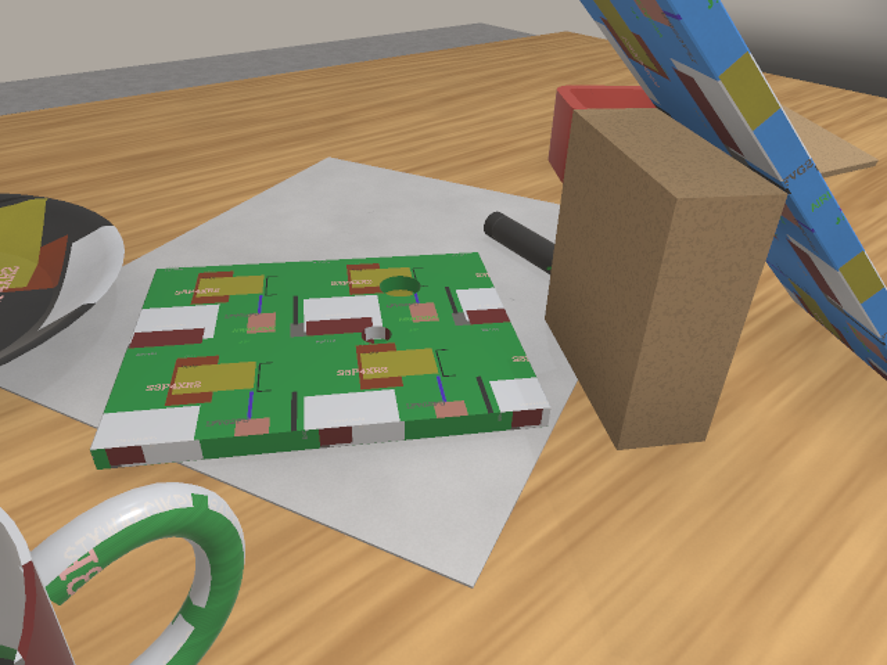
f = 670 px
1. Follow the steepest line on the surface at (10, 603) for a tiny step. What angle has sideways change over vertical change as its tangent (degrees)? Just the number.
2
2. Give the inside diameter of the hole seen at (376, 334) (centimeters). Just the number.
1.2
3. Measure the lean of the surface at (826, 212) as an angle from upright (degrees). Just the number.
0
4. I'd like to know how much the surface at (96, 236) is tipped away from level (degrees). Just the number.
30
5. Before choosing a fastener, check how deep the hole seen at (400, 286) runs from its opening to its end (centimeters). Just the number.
0.7
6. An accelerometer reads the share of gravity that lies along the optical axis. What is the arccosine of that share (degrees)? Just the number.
56
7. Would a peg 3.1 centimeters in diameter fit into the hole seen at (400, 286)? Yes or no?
no
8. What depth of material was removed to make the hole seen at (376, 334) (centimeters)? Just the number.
0.6
